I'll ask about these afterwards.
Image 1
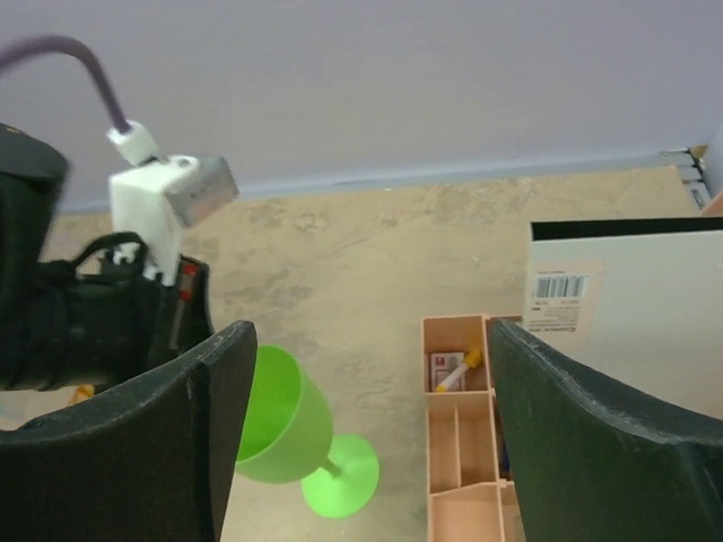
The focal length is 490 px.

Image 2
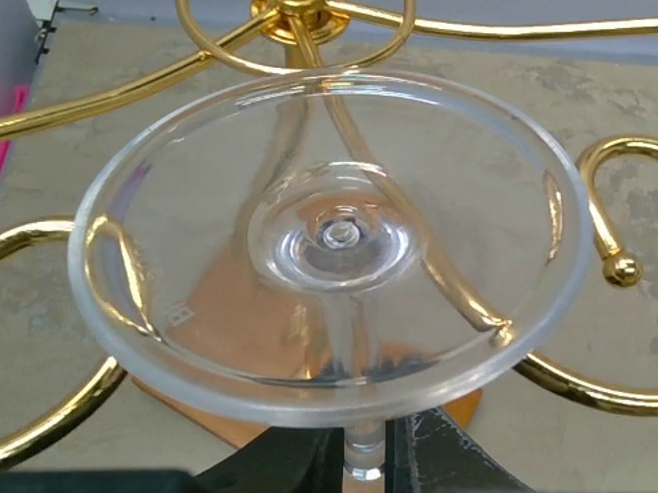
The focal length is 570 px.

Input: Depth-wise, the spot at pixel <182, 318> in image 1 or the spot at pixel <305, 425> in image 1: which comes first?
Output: Of the spot at pixel <305, 425> in image 1 and the spot at pixel <182, 318> in image 1, the one nearer the lens is the spot at pixel <182, 318> in image 1.
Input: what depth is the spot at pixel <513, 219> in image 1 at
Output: Along the camera's viewing axis, the spot at pixel <513, 219> in image 1 is 26 inches out.
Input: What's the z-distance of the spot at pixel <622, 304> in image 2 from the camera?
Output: The distance from the camera to the spot at pixel <622, 304> in image 2 is 18 inches.
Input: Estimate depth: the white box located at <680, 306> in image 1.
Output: The white box located at <680, 306> in image 1 appears at a camera distance of 11 inches.
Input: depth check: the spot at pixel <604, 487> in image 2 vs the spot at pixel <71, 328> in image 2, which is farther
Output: As for the spot at pixel <604, 487> in image 2 and the spot at pixel <71, 328> in image 2, the farther away is the spot at pixel <71, 328> in image 2.
